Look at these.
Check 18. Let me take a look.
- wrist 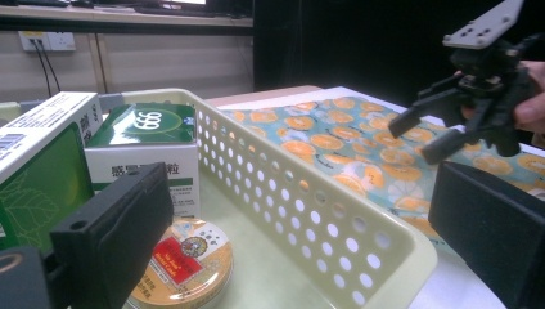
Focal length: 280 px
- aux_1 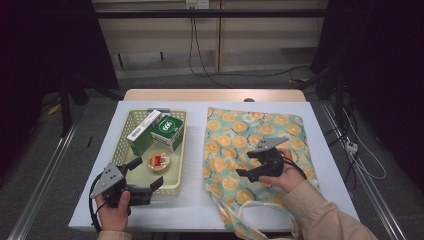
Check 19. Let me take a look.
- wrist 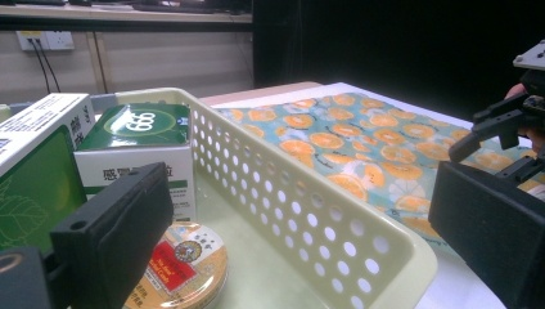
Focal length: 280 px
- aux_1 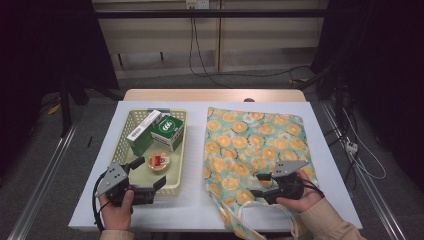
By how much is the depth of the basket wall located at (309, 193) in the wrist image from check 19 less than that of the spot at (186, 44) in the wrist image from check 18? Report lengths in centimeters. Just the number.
134.0
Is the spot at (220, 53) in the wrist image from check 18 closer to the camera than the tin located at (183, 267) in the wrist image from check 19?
nope
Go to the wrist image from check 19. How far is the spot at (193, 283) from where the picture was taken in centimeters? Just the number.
16.6
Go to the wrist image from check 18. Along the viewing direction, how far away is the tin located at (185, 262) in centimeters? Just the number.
17.8
